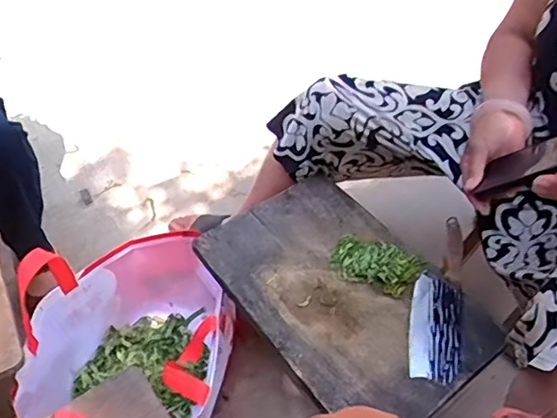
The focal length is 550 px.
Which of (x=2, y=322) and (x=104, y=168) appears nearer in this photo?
(x=2, y=322)

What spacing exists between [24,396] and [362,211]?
0.63m

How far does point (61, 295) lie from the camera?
94.7cm

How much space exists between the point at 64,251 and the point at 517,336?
3.341ft

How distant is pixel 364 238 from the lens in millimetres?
948

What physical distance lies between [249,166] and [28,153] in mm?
752

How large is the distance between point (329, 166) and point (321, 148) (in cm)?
5.7

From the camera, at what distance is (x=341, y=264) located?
90.0 centimetres

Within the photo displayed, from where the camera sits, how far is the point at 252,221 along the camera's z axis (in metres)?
0.98

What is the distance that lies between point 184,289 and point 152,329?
10.6 centimetres

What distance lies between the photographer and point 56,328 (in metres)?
0.95

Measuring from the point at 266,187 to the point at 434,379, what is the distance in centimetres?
48.5

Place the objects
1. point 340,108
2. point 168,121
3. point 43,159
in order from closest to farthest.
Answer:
point 340,108
point 43,159
point 168,121

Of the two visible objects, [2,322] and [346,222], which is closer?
[2,322]

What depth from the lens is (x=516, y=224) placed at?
88.9 cm

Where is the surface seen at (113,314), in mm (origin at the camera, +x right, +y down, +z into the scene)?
(-335, 215, 1106)

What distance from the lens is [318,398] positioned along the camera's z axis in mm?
750

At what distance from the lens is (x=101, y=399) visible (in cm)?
61.9

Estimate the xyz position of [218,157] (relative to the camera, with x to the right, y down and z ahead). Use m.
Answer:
(-0.196, -0.168, 1.794)

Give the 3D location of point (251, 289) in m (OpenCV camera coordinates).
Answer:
(-0.043, 0.129, 0.868)

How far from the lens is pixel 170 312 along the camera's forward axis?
47.13 inches

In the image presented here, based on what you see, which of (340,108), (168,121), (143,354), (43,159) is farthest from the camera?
(168,121)

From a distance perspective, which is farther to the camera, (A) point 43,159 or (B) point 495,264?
(A) point 43,159
